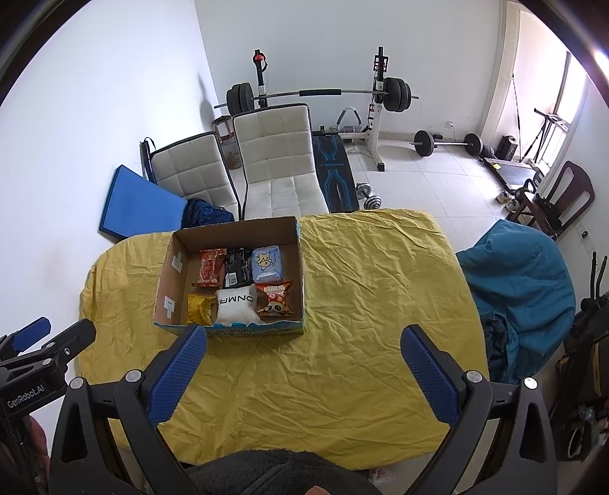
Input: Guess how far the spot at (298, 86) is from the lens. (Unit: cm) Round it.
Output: 158cm.
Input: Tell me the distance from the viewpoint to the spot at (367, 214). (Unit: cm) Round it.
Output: 65cm.
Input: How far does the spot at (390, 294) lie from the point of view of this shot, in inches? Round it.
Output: 20in.
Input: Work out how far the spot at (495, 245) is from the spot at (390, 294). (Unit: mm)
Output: 390mm.
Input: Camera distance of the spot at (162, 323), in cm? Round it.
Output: 43cm.
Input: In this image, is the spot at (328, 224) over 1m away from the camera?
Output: No.
